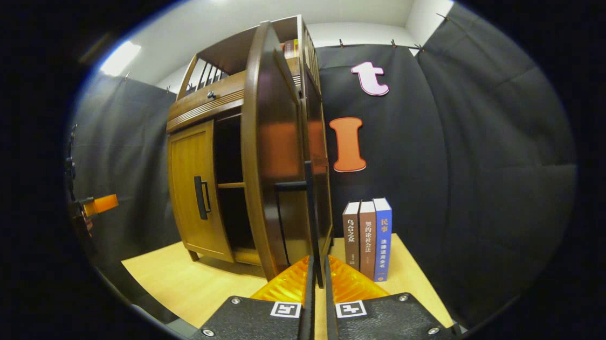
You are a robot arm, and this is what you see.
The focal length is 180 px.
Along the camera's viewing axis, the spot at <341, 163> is 33.9 in out.
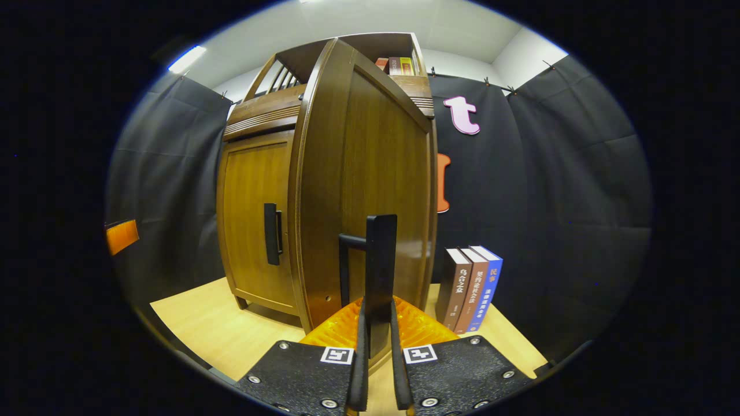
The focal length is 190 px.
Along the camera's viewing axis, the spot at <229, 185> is 15.2 in out.
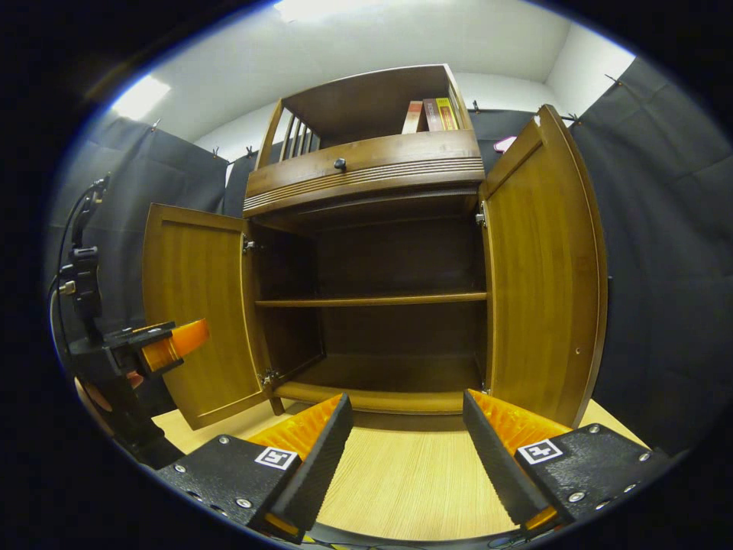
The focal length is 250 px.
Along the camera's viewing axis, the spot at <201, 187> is 43.3 in out.
